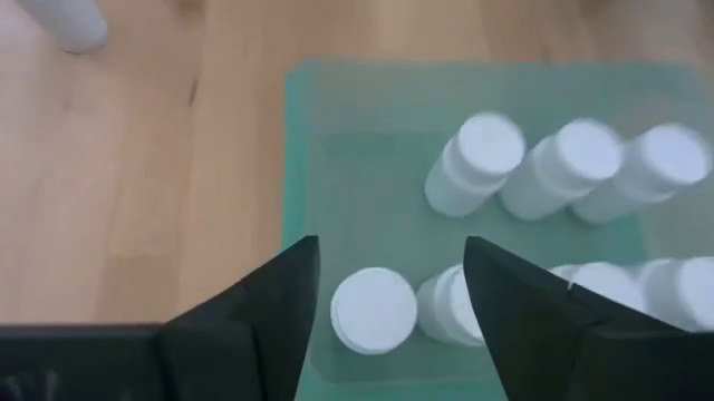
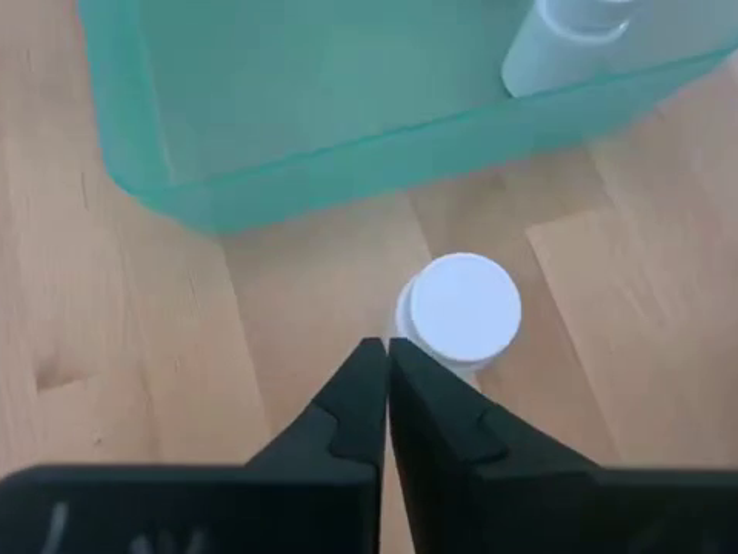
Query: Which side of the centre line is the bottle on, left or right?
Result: Right
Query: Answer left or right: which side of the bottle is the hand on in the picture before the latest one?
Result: Left
